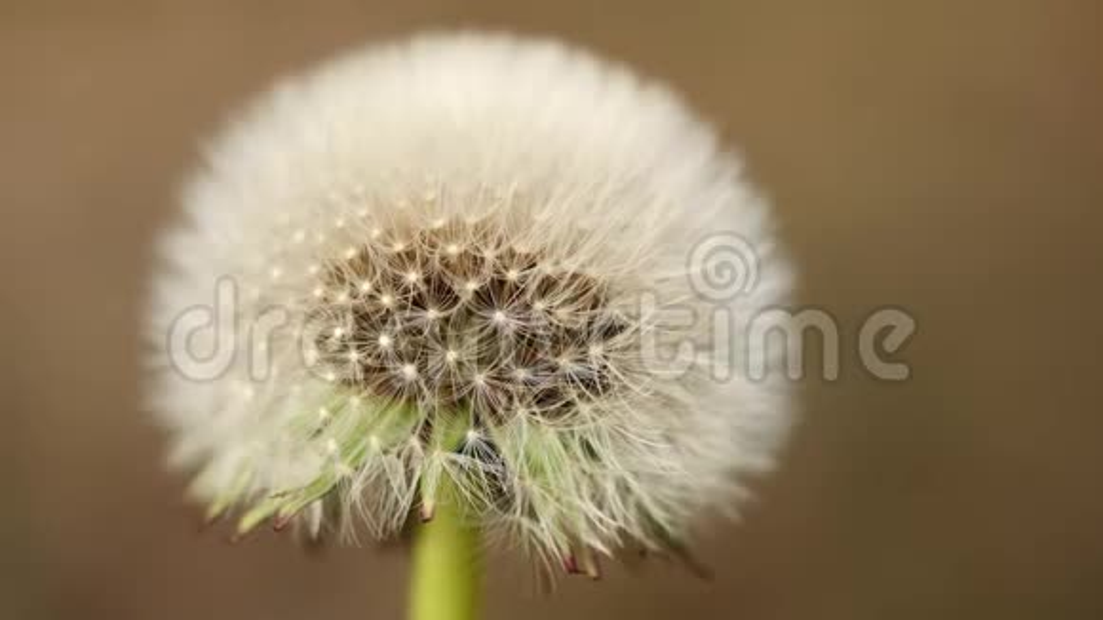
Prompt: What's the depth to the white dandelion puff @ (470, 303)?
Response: about 10.3 cm

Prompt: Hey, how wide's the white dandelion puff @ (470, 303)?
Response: about 4.4 cm

